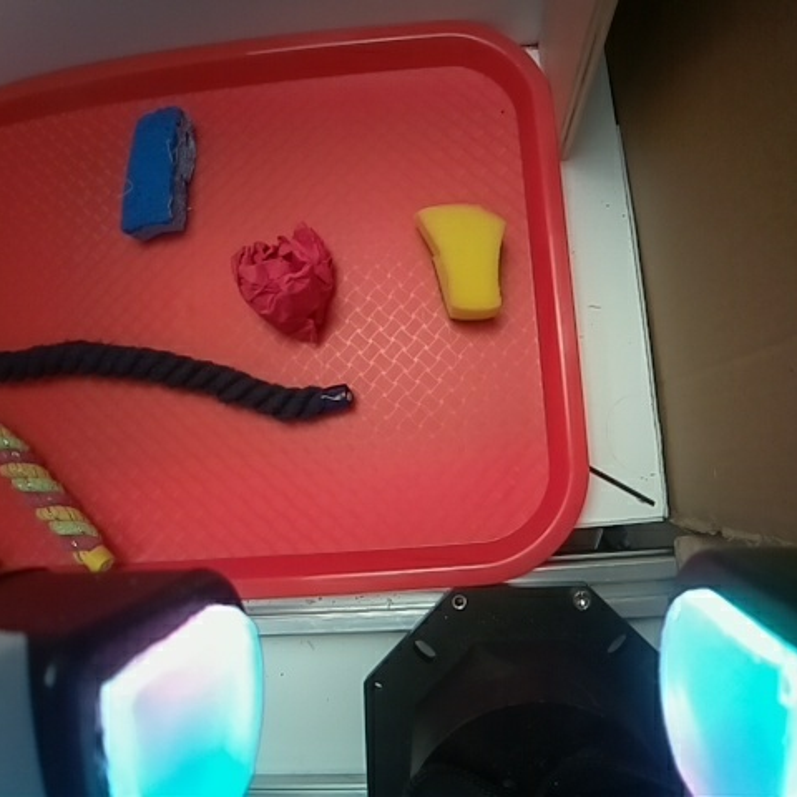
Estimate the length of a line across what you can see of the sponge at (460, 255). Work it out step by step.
Actual size: about 6.3 cm
Opposite edges: (460, 205), (460, 319)
Size in the image = 319 - 205 = 114 px
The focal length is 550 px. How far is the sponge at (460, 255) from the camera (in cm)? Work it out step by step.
Depth = focal length * actual size / size in the image = 550 * 6.3 / 114 = 30.4 cm
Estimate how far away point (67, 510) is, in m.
0.293
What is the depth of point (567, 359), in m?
0.292
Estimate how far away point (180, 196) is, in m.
0.308
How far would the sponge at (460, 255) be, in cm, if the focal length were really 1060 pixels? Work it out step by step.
Depth = focal length * actual size / size in the image = 1060 * 6.3 / 114 = 58.6 cm
